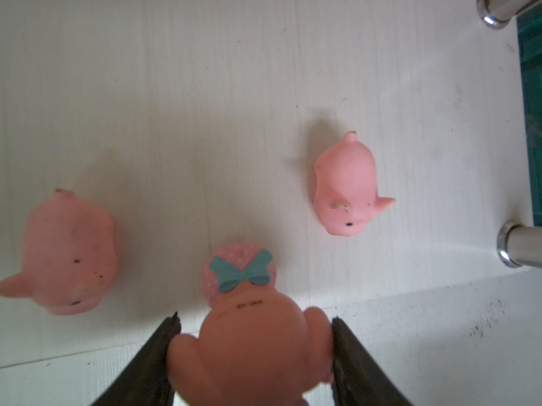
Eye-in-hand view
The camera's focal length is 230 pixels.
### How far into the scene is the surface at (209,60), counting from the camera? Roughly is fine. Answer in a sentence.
It's 12 centimeters away.

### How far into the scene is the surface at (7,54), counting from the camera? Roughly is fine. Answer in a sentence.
It's 9 centimeters away.

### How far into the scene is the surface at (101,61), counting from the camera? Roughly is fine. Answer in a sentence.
It's 10 centimeters away.

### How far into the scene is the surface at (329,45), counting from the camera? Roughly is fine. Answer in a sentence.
It's 14 centimeters away.

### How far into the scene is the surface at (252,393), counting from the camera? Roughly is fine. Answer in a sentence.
It's 6 centimeters away.

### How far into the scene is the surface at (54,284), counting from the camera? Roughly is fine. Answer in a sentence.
It's 8 centimeters away.

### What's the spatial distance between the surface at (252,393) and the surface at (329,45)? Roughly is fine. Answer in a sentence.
They're about 16 centimeters apart.

